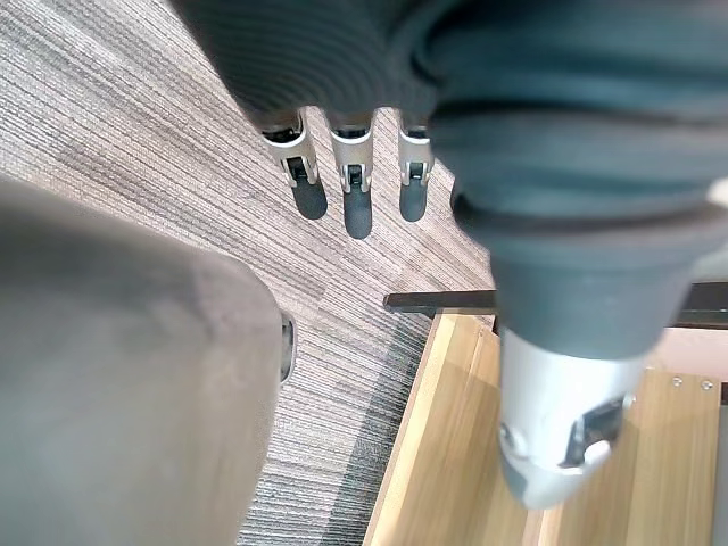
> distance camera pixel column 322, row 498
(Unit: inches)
I'd say 17.1 inches.
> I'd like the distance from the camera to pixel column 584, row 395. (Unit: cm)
Approximately 5.7 centimetres.
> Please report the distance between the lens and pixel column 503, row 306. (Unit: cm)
Estimated at 6.0 centimetres.
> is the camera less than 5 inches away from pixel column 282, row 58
yes
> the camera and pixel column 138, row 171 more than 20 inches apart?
no
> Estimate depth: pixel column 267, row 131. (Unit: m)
0.116 metres or so.
